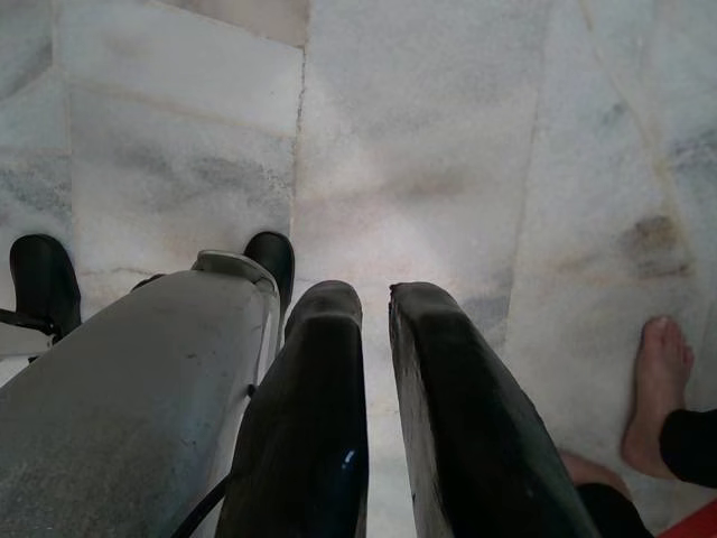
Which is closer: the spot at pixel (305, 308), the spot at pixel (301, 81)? spot at pixel (305, 308)
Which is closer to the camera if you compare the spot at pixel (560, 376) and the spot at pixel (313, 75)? spot at pixel (313, 75)
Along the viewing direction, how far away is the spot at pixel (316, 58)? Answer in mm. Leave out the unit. 595
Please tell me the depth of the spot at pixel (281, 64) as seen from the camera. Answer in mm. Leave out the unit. 591
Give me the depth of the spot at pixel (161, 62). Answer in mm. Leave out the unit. 578
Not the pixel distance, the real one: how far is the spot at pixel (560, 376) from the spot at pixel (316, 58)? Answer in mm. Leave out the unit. 588
